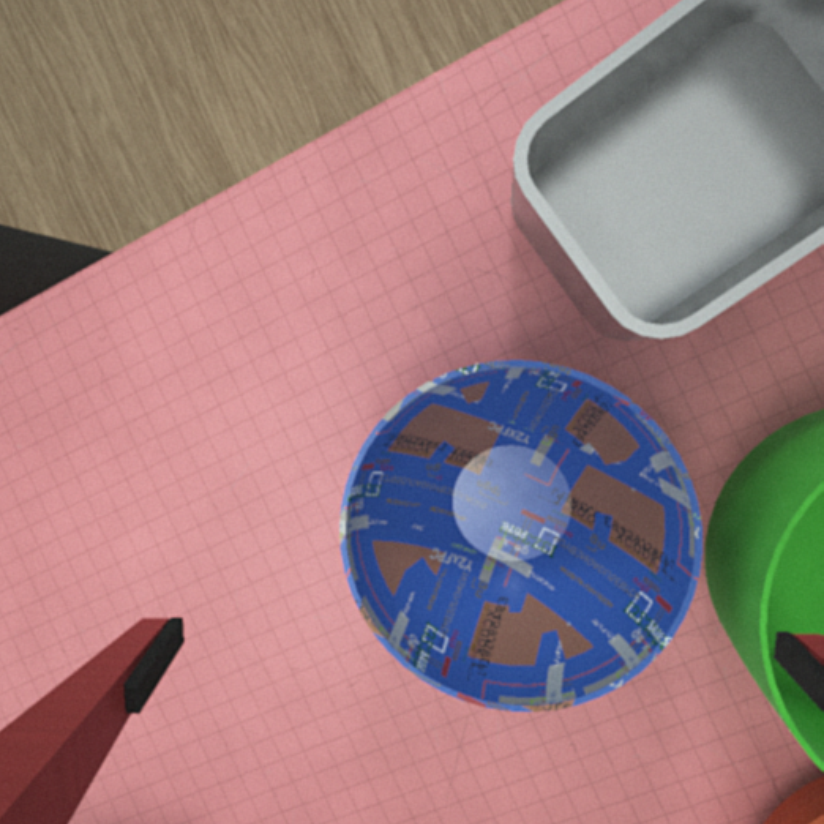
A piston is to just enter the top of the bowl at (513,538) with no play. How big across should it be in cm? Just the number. 11
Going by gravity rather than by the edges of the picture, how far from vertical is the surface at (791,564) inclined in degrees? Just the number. 90
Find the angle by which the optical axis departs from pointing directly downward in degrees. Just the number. 9
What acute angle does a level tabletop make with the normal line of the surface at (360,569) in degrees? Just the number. 12
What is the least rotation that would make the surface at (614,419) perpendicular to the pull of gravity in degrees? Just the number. 65
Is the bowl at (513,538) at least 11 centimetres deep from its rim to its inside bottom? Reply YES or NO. NO.
